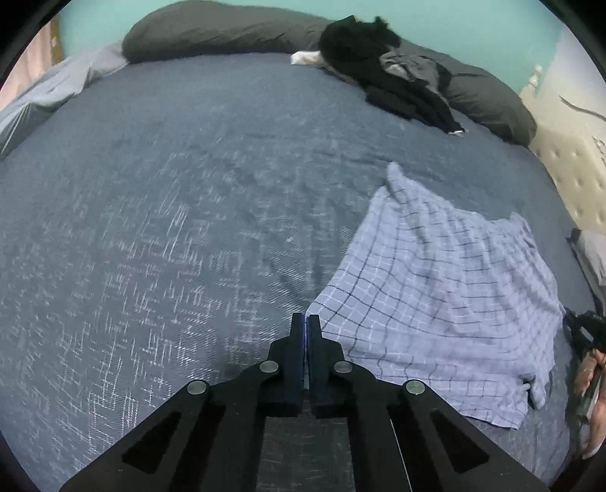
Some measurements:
Which one is closer to the lens, the spot at pixel [355, 218] or the pale blue checked garment at pixel [435, 302], in this image?
Answer: the pale blue checked garment at pixel [435, 302]
Nearer to camera: the dark blue patterned bedspread at pixel [170, 235], or the spot at pixel [215, 149]?
Answer: the dark blue patterned bedspread at pixel [170, 235]
which one is more distant the spot at pixel [484, 374] or the spot at pixel [298, 97]
Answer: the spot at pixel [298, 97]
So how far away from us is the spot at pixel [288, 323] in this picture?
Answer: ~0.155 meters
Which is nearer to us in this shot, the spot at pixel [339, 295] or the spot at pixel [314, 431]?
Answer: the spot at pixel [314, 431]
Estimate the true distance between the dark blue patterned bedspread at pixel [170, 235] and the spot at pixel [355, 218].
Answer: ~0.163 meters
